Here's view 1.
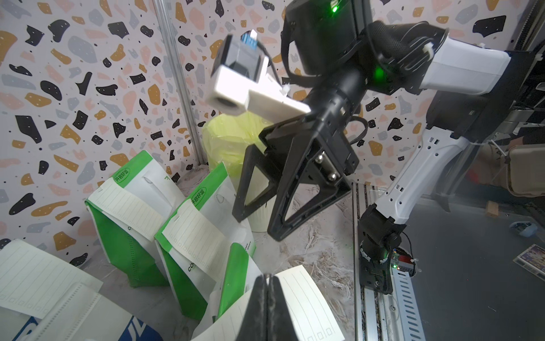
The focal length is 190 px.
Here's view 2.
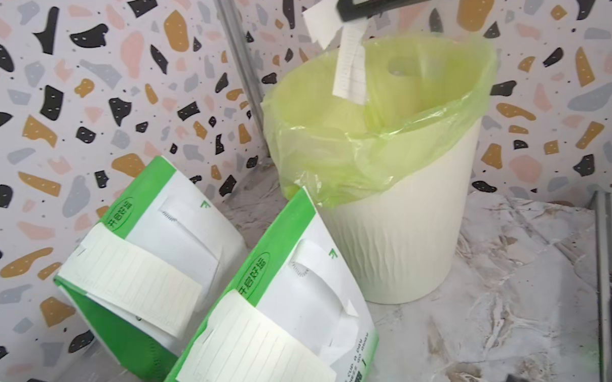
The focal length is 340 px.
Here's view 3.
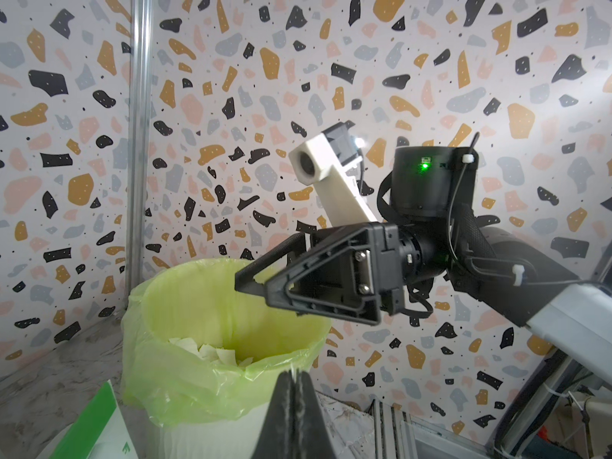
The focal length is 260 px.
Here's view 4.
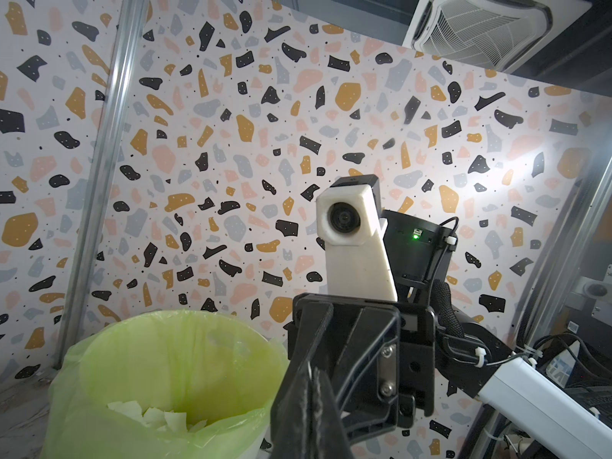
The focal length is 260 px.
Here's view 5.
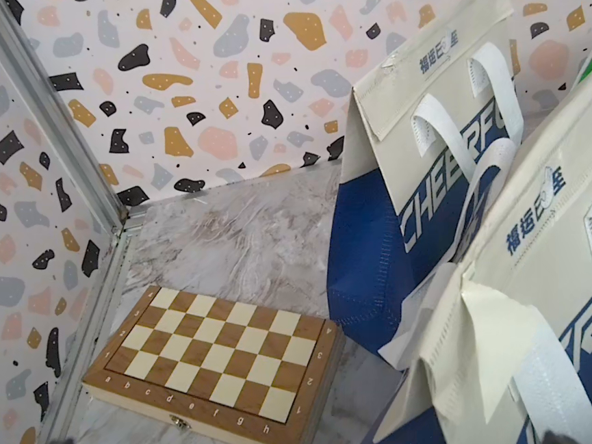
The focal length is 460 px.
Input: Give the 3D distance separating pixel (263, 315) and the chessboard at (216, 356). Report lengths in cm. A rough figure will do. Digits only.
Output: 6
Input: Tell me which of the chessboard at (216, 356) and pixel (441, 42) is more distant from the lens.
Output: chessboard at (216, 356)
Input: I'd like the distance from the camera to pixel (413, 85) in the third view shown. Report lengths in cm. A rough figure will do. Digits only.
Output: 53
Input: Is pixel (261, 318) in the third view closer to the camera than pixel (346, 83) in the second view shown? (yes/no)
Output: no
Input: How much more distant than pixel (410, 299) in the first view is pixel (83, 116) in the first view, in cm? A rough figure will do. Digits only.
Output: 7
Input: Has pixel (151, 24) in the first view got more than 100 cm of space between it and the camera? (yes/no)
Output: no
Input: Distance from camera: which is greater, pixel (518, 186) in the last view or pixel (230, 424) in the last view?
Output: pixel (230, 424) in the last view
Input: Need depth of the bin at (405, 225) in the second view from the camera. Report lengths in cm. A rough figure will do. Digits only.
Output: 40
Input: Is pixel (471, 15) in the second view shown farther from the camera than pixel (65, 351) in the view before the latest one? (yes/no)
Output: no
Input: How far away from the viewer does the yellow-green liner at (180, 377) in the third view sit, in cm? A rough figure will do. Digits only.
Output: 25
